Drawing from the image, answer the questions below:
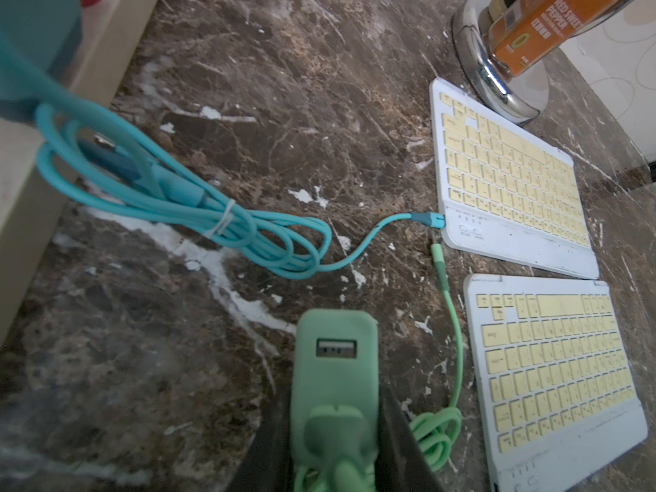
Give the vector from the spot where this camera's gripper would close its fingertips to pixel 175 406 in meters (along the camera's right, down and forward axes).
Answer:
(-0.065, 0.011, 0.018)

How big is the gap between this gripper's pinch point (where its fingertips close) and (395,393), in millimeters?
81

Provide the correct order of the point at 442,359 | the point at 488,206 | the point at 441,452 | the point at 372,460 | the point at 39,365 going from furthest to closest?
the point at 488,206 → the point at 442,359 → the point at 441,452 → the point at 39,365 → the point at 372,460

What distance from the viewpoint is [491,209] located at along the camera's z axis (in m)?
0.238

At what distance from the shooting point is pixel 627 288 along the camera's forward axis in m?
0.348

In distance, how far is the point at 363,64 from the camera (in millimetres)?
212

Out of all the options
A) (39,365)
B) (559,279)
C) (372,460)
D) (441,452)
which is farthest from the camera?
(559,279)

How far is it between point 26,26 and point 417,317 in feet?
0.648

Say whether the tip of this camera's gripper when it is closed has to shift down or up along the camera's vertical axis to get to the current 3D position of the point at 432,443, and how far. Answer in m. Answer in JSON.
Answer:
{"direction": "down", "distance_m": 0.051}

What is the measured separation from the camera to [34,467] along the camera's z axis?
3.69 inches

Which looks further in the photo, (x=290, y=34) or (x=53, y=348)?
(x=290, y=34)

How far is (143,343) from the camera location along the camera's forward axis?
4.47 inches

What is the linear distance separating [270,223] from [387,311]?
0.091 meters

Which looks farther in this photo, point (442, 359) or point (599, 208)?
point (599, 208)

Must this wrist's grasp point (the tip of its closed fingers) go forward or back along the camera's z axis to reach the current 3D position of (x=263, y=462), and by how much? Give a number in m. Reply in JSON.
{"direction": "back", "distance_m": 0.032}

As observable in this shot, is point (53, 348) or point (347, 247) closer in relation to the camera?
point (53, 348)

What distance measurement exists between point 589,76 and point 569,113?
7.34 inches

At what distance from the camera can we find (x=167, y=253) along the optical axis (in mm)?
124

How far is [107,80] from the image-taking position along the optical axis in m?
0.117

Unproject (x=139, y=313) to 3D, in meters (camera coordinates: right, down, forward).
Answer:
(-0.078, 0.026, 0.115)

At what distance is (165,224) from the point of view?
0.126 meters

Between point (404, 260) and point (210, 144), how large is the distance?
0.134m

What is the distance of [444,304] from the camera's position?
0.194m

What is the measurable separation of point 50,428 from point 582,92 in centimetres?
69.6

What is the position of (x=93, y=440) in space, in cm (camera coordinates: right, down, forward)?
(-8.5, 6.6, 10.1)

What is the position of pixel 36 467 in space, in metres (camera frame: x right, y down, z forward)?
(-0.097, 0.069, 0.094)

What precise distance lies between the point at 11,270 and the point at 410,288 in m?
0.184
